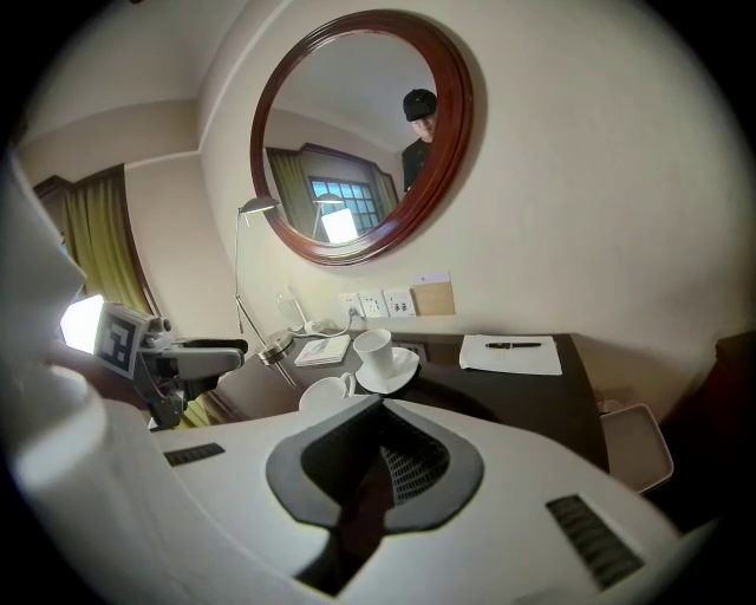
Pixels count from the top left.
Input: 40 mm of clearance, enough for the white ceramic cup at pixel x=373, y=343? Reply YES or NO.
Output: NO
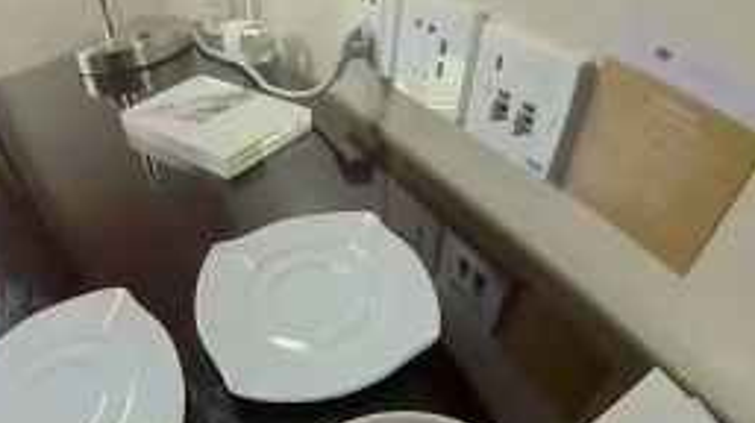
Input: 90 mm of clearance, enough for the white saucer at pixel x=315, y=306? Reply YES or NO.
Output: NO
